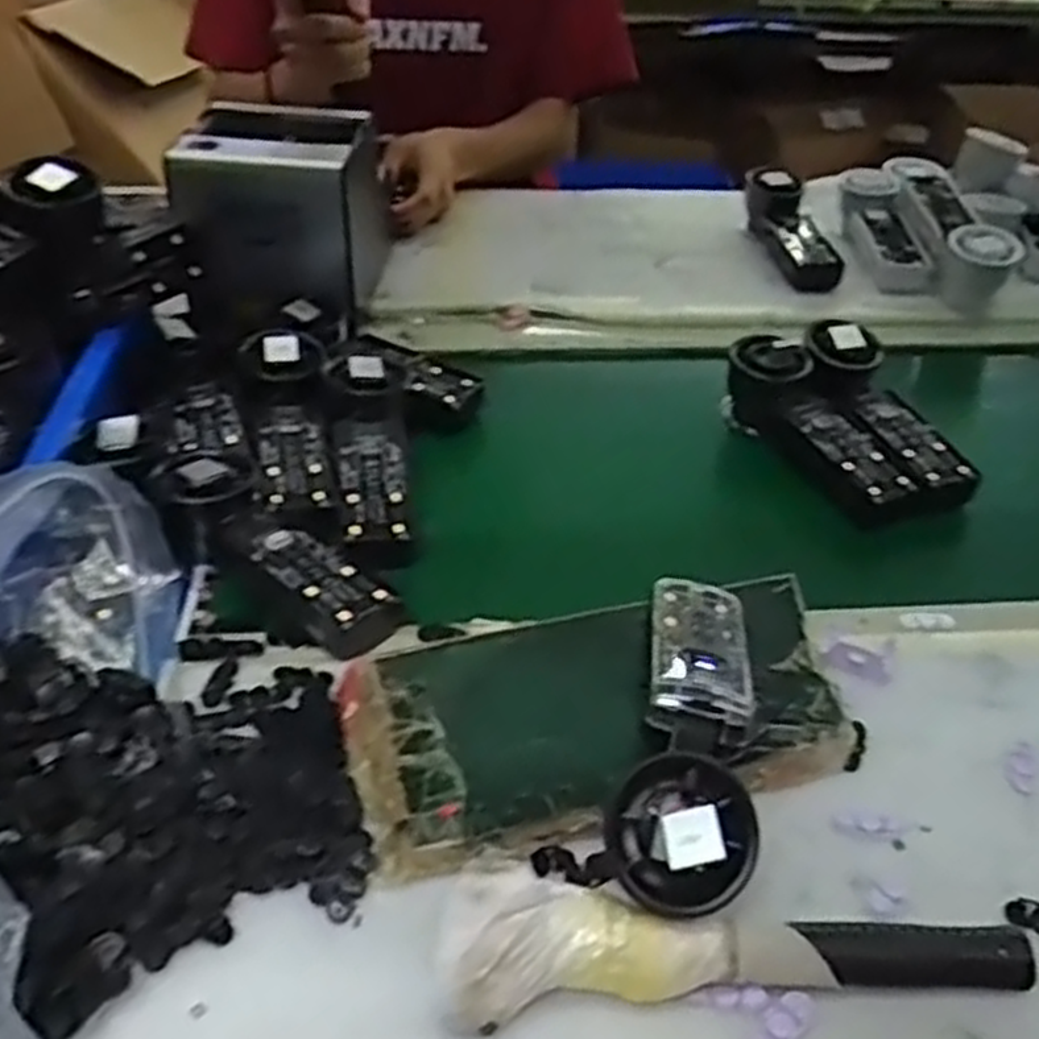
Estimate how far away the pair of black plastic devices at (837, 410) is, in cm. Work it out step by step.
Opposite edges: (762, 334), (904, 518)
True size ≈ 15.5 cm
Apparent size = √((904 − 762)² + (518 − 334)²) = 232 px
Focal length ≈ 1020 px
Depth = focal length × true size / apparent size = 1020 × 15.5 / 232 = 68.1 cm
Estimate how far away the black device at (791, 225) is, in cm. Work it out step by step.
Opposite edges: (755, 168), (821, 292)
True size ≈ 12.7 cm
Apparent size = √((821 − 755)² + (292 − 168)²) = 140 px
Depth = focal length × true size / apparent size = 1020 × 12.7 / 140 = 92.5 cm
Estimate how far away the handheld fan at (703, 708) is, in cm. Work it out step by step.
Opposite edges: (682, 578), (680, 918)
True size ≈ 14.4 cm
Apparent size = √((682 − 680)² + (918 − 578)²) = 340 px
Depth = focal length × true size / apparent size = 1020 × 14.4 / 340 = 43.2 cm
